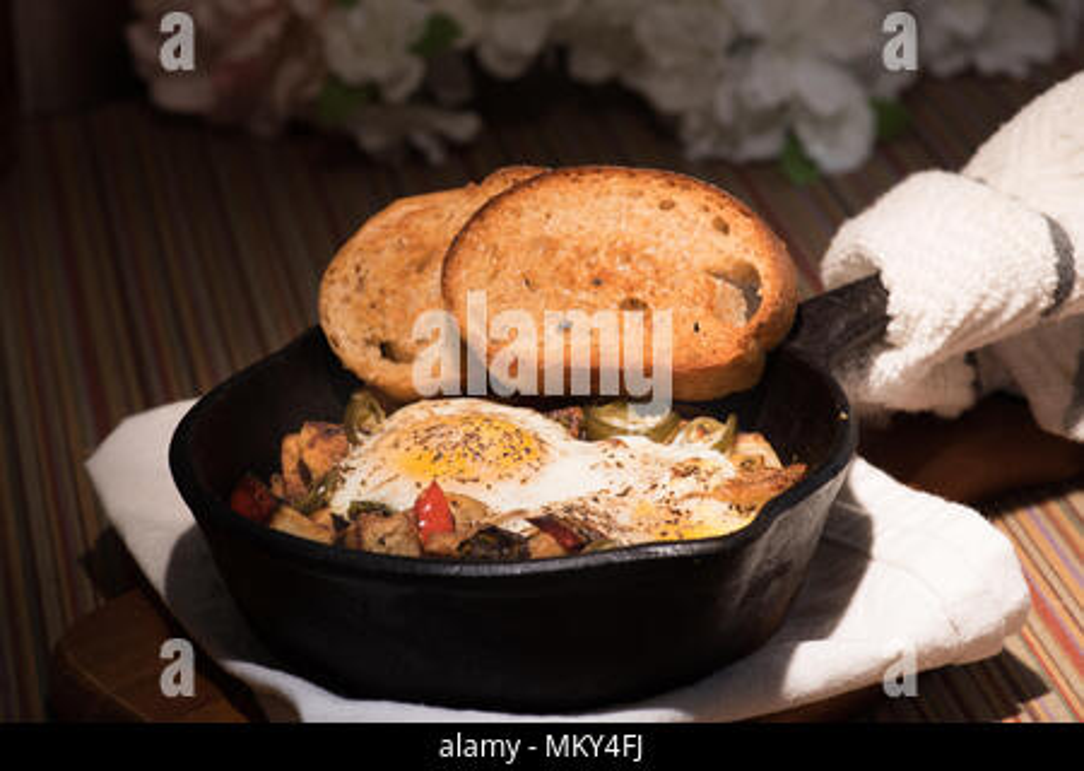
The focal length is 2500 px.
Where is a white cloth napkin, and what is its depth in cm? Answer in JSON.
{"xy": [817, 656], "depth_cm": 62.4}
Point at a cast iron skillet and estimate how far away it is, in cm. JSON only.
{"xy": [521, 601], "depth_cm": 57.8}
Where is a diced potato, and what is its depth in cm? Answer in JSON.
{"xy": [757, 485], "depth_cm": 62.3}
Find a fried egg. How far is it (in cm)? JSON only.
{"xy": [538, 471], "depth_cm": 63.8}
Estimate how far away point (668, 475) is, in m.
0.633
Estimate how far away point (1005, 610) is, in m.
0.649
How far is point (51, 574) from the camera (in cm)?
73.1
